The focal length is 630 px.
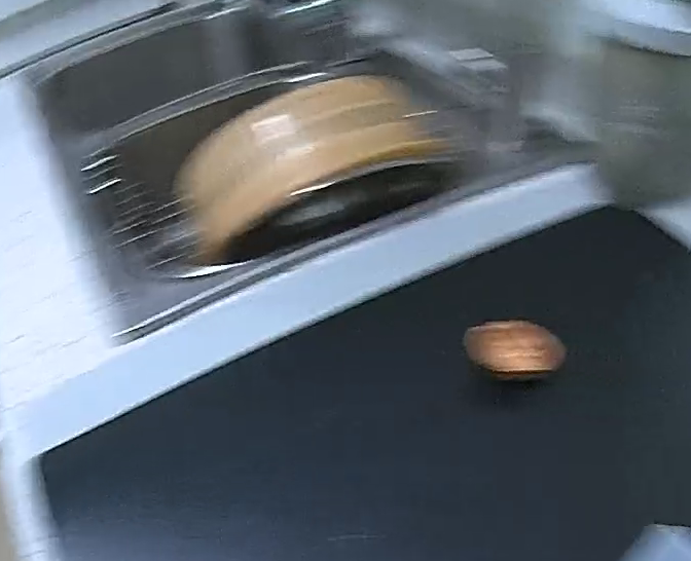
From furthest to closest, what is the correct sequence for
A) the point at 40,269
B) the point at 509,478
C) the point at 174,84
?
the point at 174,84, the point at 40,269, the point at 509,478

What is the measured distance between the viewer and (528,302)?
1.214 feet

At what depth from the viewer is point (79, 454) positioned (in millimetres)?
310

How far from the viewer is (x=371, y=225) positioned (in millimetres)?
432

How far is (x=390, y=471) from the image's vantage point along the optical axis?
287 mm

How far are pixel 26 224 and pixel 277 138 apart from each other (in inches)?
10.01

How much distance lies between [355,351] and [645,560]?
188mm

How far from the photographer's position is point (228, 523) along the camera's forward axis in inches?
10.73

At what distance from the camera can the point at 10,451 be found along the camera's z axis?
12.54 inches

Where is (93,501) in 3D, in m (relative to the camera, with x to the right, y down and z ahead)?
(-0.129, 0.106, 0.287)

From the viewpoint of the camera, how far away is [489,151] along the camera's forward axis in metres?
0.521

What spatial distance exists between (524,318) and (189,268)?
0.226 meters

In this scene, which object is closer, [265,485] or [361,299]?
[265,485]

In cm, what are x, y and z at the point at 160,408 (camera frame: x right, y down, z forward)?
(-10.1, 6.7, 33.0)

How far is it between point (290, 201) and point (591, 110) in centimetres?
22.9

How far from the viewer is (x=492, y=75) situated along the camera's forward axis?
49.7 cm

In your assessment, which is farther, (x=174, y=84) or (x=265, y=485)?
(x=174, y=84)

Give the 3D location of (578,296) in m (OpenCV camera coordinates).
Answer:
(0.142, 0.004, 0.372)

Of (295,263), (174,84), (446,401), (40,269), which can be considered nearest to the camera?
(446,401)

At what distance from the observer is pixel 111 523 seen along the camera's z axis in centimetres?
27.7

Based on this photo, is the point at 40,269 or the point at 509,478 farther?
the point at 40,269

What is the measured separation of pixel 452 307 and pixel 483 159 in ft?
0.623

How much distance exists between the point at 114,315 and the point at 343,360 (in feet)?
0.516
